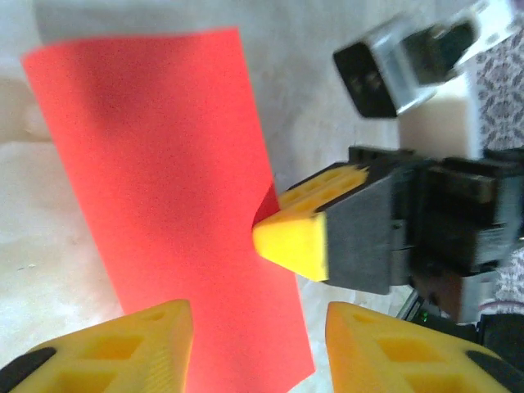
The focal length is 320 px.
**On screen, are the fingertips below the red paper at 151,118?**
Yes.

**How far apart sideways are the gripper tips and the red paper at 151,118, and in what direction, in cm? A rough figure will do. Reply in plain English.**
Seen from the wrist camera, the red paper at 151,118 is offset from the fingertips by 4 cm left.

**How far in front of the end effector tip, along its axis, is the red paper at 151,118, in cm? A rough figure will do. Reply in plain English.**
Along where the gripper points, the separation between its tips and the red paper at 151,118 is 6 cm.

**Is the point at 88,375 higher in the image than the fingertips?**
No.

